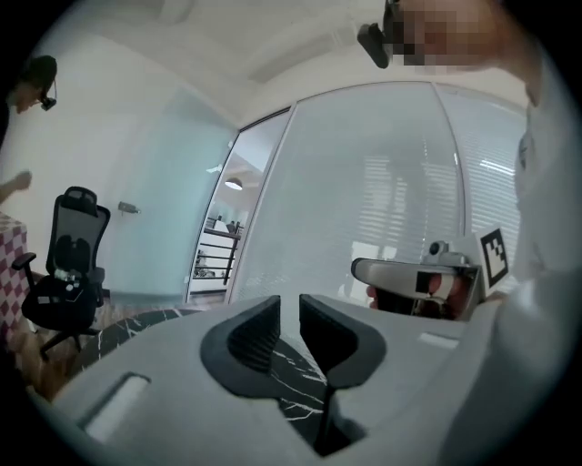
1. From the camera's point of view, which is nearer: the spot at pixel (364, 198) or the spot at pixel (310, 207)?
Measured from the camera, the closer of the spot at pixel (364, 198) and the spot at pixel (310, 207) is the spot at pixel (364, 198).
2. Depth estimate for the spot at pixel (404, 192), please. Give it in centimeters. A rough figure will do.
The z-distance from the camera to the spot at pixel (404, 192) is 48 cm.
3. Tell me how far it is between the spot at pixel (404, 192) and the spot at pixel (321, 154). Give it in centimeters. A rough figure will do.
Between the spot at pixel (404, 192) and the spot at pixel (321, 154), the distance is 50 cm.
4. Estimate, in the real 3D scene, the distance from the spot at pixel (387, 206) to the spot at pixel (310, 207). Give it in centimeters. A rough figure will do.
The vector from the spot at pixel (387, 206) to the spot at pixel (310, 207) has a length of 37 cm.
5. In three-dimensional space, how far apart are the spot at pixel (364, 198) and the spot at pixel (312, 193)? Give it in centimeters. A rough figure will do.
In the real scene, the spot at pixel (364, 198) and the spot at pixel (312, 193) are separated by 27 cm, point to point.
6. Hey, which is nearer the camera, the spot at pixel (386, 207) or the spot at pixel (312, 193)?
Of the spot at pixel (312, 193) and the spot at pixel (386, 207), the one nearer the lens is the spot at pixel (386, 207).
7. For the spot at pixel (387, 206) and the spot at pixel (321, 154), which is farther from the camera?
Ranking the spot at pixel (387, 206) and the spot at pixel (321, 154) by depth, the farther comes out as the spot at pixel (321, 154).
